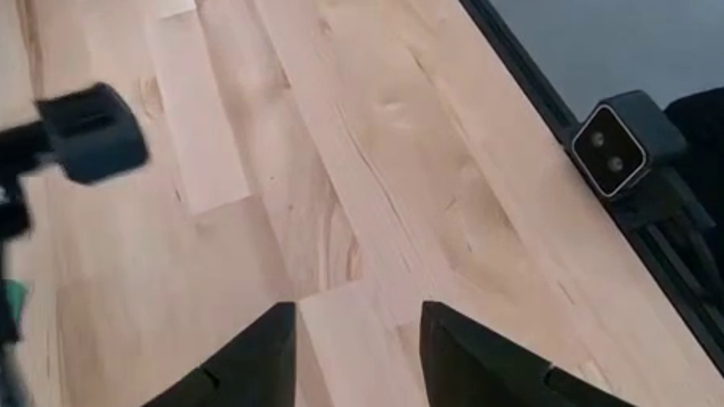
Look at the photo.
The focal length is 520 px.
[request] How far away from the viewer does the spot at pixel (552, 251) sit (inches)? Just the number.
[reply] 12.5
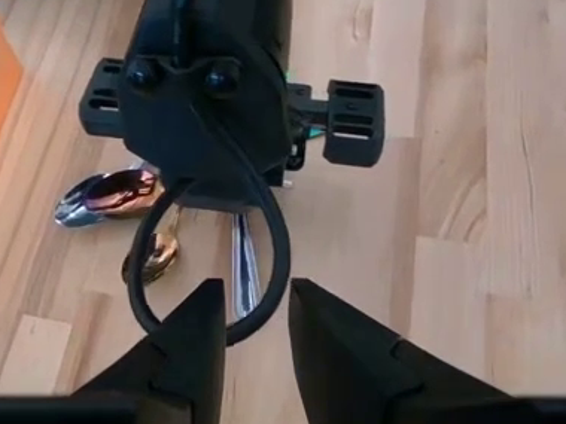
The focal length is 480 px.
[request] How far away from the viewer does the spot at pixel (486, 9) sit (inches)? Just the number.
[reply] 17.3
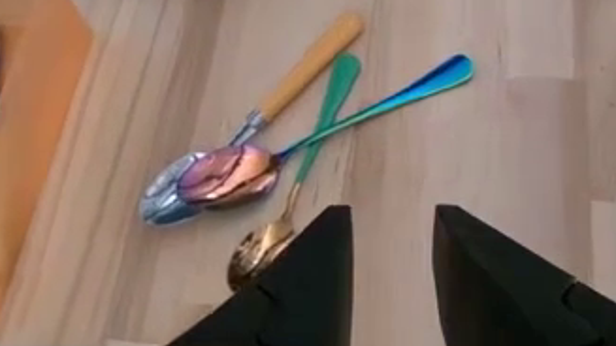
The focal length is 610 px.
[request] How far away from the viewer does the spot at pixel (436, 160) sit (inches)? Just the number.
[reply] 14.5
